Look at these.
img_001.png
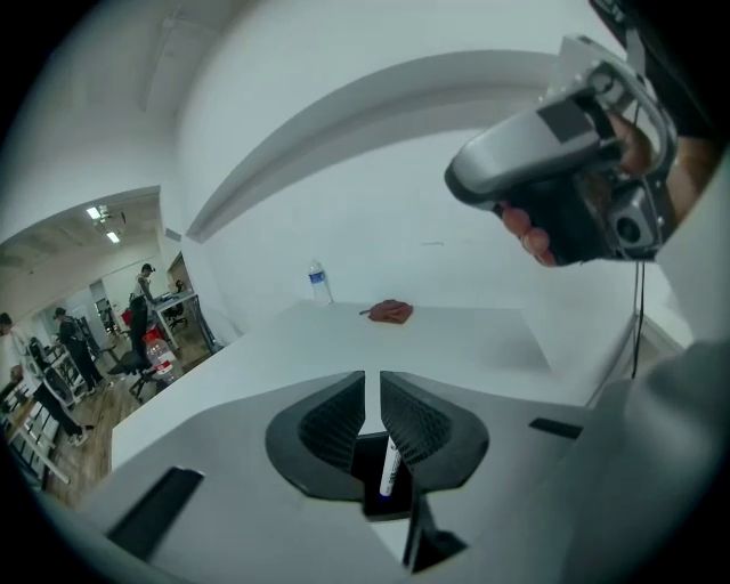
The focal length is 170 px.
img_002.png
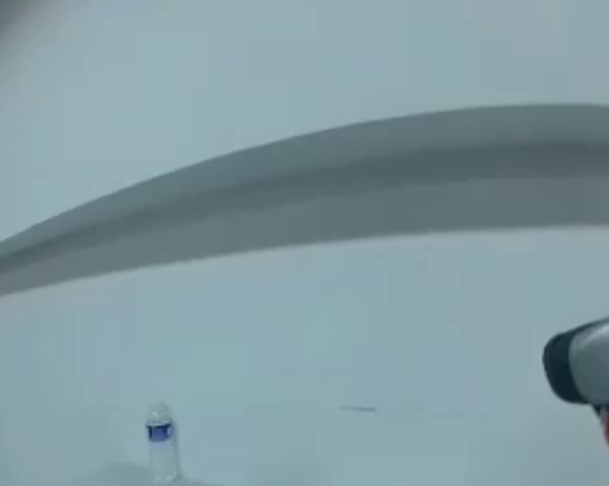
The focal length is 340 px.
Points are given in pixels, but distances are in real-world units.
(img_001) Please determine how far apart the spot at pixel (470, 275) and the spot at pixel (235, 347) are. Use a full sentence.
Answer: Measured point to point, the spot at pixel (470, 275) and the spot at pixel (235, 347) are 83.9 centimeters apart.
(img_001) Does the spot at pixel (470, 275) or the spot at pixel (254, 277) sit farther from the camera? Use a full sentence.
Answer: As for the spot at pixel (470, 275) and the spot at pixel (254, 277), the farther away is the spot at pixel (254, 277).
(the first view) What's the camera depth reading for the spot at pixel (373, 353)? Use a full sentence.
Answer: The camera depth at the spot at pixel (373, 353) is 42.8 centimeters.
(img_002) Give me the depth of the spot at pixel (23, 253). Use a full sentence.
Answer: Relative to the camera, the spot at pixel (23, 253) sits at a depth of 96.3 centimeters.
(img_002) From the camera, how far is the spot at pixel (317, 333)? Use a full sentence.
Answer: The depth of the spot at pixel (317, 333) is 62.1 centimeters.
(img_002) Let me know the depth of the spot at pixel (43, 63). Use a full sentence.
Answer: The distance between the lens and the spot at pixel (43, 63) is 91.9 centimeters.
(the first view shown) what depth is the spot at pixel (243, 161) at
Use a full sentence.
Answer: From the lens, the spot at pixel (243, 161) is about 50.8 centimeters away.
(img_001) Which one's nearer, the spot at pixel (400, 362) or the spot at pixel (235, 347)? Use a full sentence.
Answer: Between the spot at pixel (400, 362) and the spot at pixel (235, 347), the one more in the foreground is the spot at pixel (400, 362).
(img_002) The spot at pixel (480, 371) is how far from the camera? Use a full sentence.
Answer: The camera depth at the spot at pixel (480, 371) is 52.7 centimeters.
